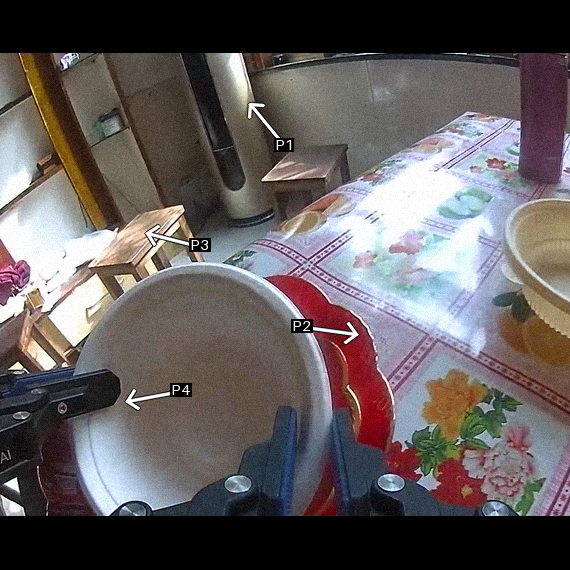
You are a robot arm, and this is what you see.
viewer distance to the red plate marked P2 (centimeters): 17.1
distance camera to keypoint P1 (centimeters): 168.9
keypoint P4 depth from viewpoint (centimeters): 15.9
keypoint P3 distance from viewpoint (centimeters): 118.5
